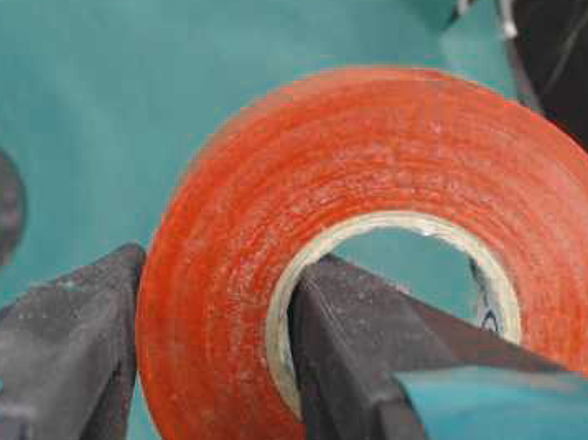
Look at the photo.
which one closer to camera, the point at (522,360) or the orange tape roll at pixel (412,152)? The point at (522,360)
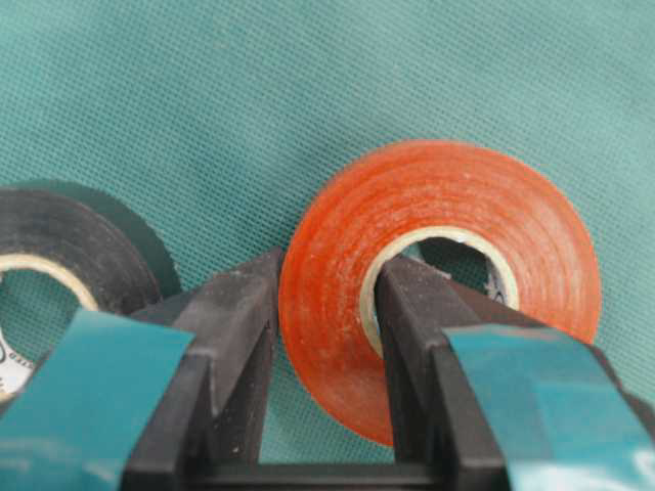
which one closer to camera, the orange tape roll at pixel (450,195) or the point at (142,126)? The orange tape roll at pixel (450,195)
